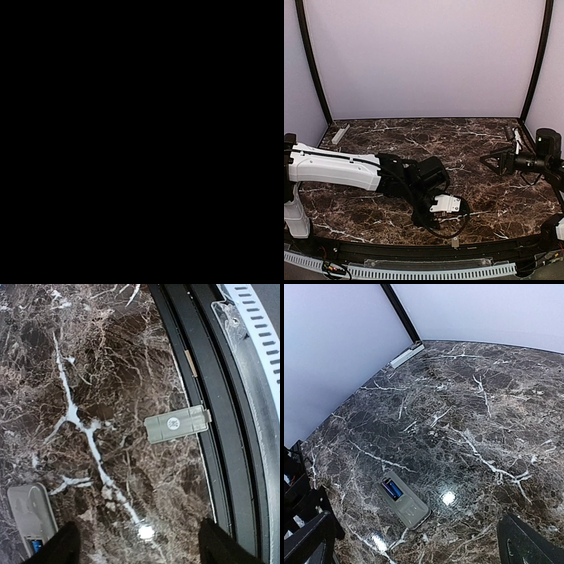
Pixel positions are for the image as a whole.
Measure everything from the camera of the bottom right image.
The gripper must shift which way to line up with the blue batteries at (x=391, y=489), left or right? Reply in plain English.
The blue batteries at (x=391, y=489) is positioned to the gripper's left.

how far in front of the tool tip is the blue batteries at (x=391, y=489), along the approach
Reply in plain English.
Looking down the gripper's axis, the fingertips are behind the blue batteries at (x=391, y=489) by 20.7 centimeters.

